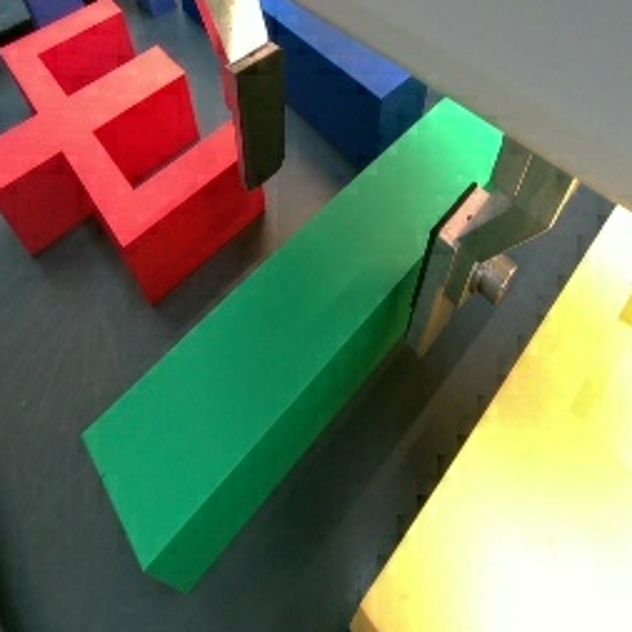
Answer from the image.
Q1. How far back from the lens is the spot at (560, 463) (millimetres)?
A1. The spot at (560, 463) is at a depth of 88 mm.

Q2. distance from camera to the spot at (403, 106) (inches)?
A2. The camera sees the spot at (403, 106) at a depth of 7.6 in.

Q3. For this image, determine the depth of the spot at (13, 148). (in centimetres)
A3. The spot at (13, 148) appears at a camera distance of 17.8 cm.

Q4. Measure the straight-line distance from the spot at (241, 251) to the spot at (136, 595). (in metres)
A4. A string stretched from the spot at (241, 251) to the spot at (136, 595) would measure 0.114 m.

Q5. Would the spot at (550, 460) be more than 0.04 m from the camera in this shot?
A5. Yep.

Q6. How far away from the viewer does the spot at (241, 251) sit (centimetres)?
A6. In this image, the depth of the spot at (241, 251) is roughly 18.8 cm.

